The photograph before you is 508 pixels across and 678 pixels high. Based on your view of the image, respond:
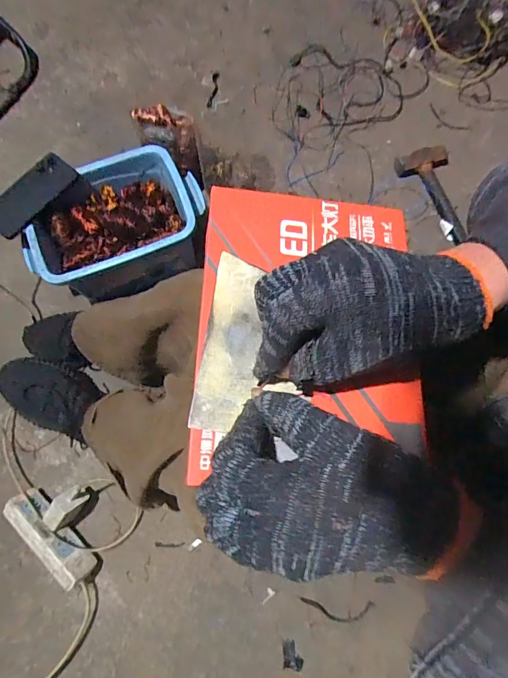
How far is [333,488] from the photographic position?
0.633ft

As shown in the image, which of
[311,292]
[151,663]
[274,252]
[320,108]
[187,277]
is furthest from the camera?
[320,108]

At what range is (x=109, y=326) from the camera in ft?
1.693

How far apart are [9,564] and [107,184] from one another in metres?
0.642

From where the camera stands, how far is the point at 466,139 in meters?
0.850

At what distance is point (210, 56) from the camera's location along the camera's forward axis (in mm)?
885

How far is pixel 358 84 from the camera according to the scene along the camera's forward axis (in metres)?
0.855

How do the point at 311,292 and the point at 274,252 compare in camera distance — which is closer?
the point at 311,292

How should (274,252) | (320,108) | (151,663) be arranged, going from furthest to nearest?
1. (320,108)
2. (151,663)
3. (274,252)

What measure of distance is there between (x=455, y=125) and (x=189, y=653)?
3.543ft

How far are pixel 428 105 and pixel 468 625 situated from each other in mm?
947

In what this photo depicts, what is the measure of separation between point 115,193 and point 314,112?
16.99 inches

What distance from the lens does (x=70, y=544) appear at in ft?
2.134

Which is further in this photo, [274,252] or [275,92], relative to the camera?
[275,92]

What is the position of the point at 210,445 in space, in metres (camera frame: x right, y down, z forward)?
(-0.026, 0.064, 0.247)

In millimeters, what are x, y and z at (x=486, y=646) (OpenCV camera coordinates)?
(108, 143, 193)

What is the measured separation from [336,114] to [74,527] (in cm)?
90.6

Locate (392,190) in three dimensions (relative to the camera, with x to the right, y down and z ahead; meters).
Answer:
(0.273, -0.293, 0.822)

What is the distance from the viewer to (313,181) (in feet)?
2.747

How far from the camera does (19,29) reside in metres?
0.873

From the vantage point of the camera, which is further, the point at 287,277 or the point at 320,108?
the point at 320,108

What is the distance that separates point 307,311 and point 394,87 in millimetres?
866

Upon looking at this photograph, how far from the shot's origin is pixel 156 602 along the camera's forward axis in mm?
657
